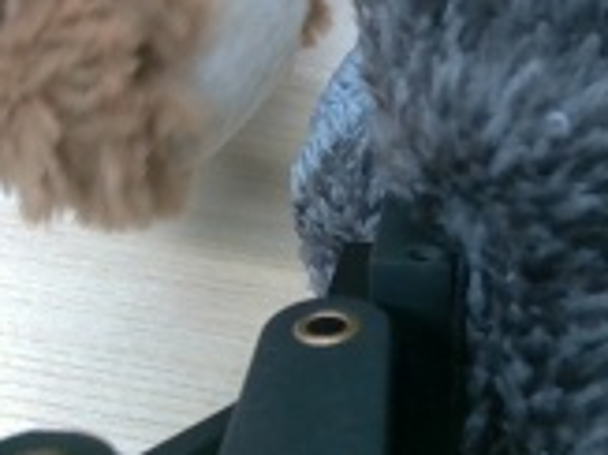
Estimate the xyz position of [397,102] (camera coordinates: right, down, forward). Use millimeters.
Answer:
(9, -12, 76)

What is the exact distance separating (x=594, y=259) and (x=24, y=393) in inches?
5.75

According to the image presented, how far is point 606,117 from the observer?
59mm

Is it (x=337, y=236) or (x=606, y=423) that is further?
(x=337, y=236)

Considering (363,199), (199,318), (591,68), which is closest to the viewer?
(591,68)

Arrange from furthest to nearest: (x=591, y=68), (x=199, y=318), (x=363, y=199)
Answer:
(x=199, y=318) > (x=363, y=199) > (x=591, y=68)

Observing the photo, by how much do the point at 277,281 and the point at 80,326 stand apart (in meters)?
0.042

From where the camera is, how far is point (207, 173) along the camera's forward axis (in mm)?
195

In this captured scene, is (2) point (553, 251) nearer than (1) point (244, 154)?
Yes

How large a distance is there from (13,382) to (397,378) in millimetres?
135

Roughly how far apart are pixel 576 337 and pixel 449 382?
13 mm

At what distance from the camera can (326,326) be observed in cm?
7.7

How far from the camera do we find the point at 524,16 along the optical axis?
0.200ft

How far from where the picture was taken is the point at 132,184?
14.8cm

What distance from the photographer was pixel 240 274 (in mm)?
184

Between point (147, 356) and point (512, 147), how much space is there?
13.0cm

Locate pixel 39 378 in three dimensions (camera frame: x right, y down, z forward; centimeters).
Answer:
(-5.3, 3.0, 18.4)

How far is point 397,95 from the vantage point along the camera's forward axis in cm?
7.5

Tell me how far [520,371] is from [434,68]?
0.028 meters

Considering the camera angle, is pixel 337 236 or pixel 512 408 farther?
pixel 337 236

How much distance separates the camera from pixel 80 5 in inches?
5.42

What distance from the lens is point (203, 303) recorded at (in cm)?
18.3

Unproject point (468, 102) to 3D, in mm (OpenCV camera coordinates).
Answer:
(14, -10, 67)
